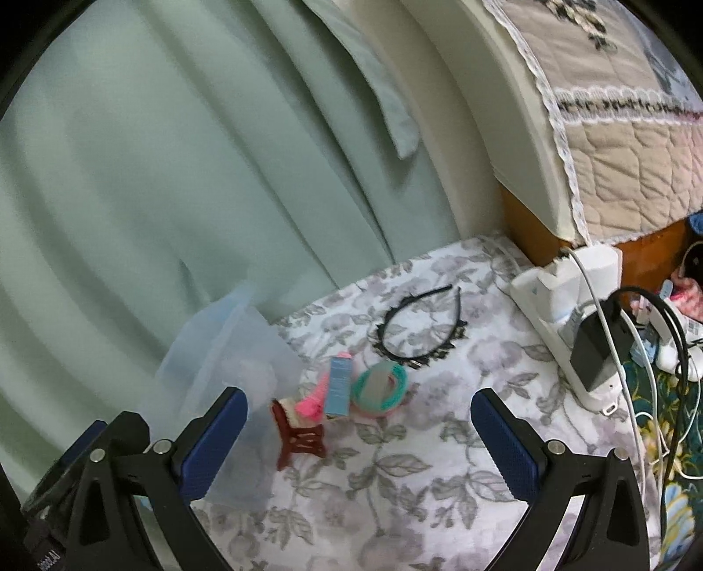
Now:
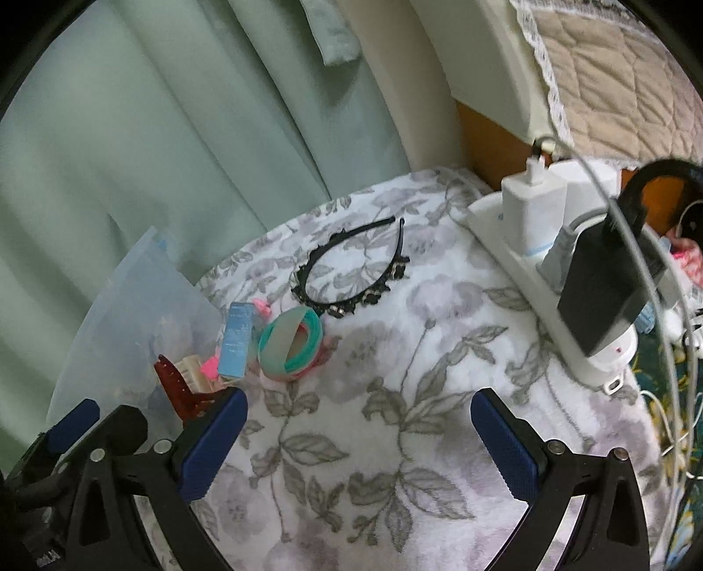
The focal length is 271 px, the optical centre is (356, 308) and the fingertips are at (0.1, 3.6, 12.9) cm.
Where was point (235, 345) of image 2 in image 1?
[339, 390]
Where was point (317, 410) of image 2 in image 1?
[405, 436]
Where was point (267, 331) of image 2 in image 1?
[360, 379]
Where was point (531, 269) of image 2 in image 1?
[554, 332]
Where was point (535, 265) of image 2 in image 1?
[557, 330]
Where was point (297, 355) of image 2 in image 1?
[389, 398]
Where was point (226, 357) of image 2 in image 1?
[331, 400]
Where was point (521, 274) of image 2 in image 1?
[548, 335]
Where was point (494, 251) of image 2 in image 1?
[529, 316]
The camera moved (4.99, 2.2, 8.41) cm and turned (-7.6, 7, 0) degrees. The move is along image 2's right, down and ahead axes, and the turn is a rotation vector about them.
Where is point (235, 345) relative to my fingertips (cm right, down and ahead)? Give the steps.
Match in image 1: (339, 390)
Lens distortion: too large to triangulate
Depth by eye: about 22.1 cm
Right of the camera: about -10.7 cm
Down from the camera: about 3.3 cm
Offset = (right, down, depth) - fingertips = (-10.7, 3.3, 22.1) - (0.1, 3.6, 12.9) = (-10.8, -0.3, 9.2) cm
If I closed now, would that point be between the fingertips? no
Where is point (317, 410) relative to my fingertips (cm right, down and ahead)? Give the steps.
Match in image 1: (405, 436)
Lens distortion: too large to triangulate
Depth by eye: about 20.4 cm
Right of the camera: about -3.2 cm
Down from the camera: about 8.1 cm
Offset = (right, down, depth) - fingertips = (-3.2, 8.1, 20.4) - (0.1, 3.6, 12.9) = (-3.3, 4.5, 7.5) cm
If I closed now, would that point be between the fingertips? no
